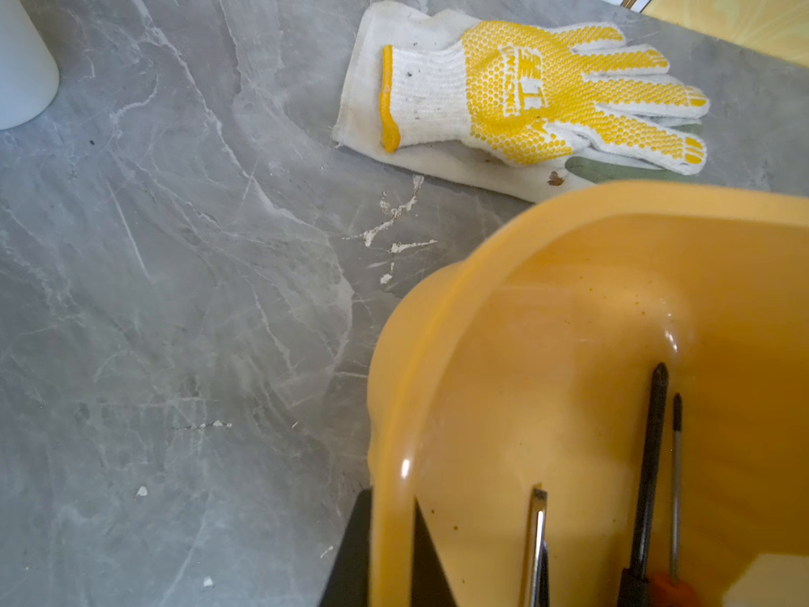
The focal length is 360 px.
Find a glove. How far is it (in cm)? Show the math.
Pixel: (535, 94)
Edges: (383, 85), (709, 102)
Span in the image = sqrt((709 - 383)^2 + (102 - 85)^2) = 326 px
Actual span ≈ 22.8 cm
Distance = focal length * actual span / span in the image = 360 * 22.8 / 326 = 25.2 cm
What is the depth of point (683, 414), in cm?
16.7
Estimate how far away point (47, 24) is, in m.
0.226
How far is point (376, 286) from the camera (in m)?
0.205
